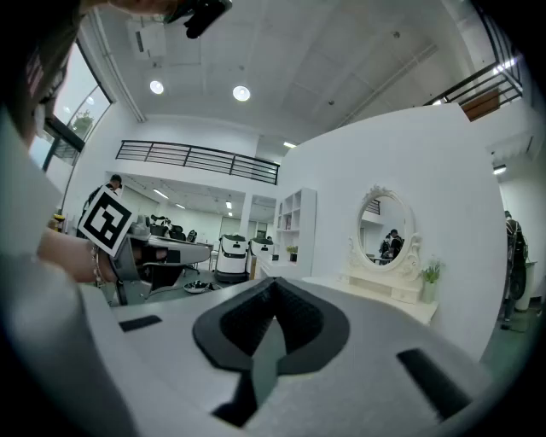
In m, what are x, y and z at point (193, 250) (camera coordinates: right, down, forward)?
(-0.117, 0.053, 0.163)

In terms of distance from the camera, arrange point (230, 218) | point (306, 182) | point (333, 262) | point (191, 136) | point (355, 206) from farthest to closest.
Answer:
point (230, 218)
point (191, 136)
point (306, 182)
point (333, 262)
point (355, 206)

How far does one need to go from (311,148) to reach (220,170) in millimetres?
2933

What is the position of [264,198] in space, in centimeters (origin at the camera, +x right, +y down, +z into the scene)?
(-35.5, -53.7, 437.6)

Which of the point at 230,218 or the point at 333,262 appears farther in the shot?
the point at 230,218

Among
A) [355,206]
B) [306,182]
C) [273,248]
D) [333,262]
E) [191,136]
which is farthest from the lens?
[191,136]

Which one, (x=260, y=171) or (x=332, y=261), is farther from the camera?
(x=260, y=171)

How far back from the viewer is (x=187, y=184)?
3.557 m

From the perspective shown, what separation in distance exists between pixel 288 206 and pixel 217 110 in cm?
455.6

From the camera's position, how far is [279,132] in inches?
186.01

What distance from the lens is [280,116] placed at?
419.4 cm

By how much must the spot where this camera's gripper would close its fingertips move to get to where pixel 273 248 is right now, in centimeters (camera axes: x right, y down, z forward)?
(-1.5, 78.0, 288.4)

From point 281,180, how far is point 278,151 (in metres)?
2.104

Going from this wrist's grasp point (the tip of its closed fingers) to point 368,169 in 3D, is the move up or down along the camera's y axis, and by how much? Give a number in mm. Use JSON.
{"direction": "up", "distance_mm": 494}

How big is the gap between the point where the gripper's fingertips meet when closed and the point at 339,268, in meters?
1.430

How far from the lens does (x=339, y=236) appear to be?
1.332 meters

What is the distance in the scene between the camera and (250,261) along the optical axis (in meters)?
2.710

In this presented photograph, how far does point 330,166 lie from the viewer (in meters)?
1.697

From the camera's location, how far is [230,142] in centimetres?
427.0

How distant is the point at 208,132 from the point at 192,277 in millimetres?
4831

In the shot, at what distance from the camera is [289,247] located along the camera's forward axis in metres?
1.967

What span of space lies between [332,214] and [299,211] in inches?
21.26

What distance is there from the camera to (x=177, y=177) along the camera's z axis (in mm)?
3291

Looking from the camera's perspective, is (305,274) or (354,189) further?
(305,274)

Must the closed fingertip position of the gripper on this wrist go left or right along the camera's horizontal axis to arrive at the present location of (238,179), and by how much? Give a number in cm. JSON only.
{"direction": "left", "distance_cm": 113.2}

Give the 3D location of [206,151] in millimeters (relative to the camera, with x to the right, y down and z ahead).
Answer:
(-2283, -2116, 3794)

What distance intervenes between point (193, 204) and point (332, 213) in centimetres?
616.5
